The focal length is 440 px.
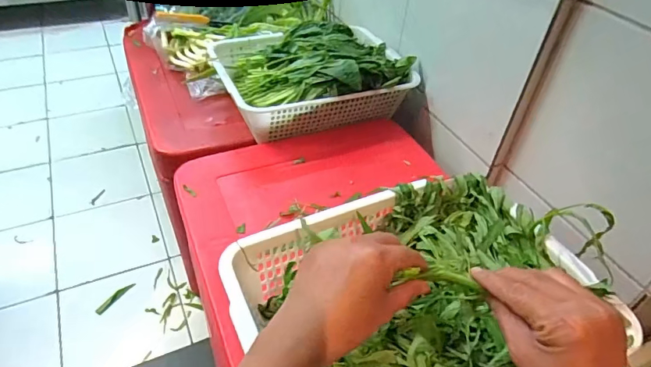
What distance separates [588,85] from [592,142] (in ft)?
0.285

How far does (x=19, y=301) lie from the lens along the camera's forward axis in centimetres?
126.4

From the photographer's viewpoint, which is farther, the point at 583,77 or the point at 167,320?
the point at 167,320

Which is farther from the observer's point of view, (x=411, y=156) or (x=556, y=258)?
(x=411, y=156)

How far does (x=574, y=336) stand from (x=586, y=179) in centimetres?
46.7

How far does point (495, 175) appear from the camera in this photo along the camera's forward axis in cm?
82.9

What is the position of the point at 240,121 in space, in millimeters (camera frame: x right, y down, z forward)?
(-189, -138, 988)

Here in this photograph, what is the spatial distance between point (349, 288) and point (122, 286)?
1.199 metres

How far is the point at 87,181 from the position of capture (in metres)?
1.681

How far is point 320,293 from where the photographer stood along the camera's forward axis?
13.73 inches

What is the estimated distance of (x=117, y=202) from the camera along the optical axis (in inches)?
63.83

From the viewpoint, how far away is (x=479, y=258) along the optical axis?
0.559 metres

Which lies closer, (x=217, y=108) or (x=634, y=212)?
(x=634, y=212)

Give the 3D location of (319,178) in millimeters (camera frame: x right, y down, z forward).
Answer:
(-11, -9, 816)

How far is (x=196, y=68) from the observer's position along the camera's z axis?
1074 mm

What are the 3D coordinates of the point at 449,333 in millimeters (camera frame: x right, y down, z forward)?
(143, 173, 513)

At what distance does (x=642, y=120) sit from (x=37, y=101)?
7.978ft

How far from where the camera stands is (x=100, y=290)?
131.3cm

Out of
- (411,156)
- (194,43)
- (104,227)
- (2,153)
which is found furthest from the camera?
(2,153)

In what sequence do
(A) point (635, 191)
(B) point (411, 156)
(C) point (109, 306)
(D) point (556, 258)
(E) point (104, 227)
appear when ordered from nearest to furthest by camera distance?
(D) point (556, 258), (A) point (635, 191), (B) point (411, 156), (C) point (109, 306), (E) point (104, 227)

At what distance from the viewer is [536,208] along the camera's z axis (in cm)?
79.1

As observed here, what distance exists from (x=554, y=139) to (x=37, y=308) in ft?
4.509

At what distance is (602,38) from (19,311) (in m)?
1.500
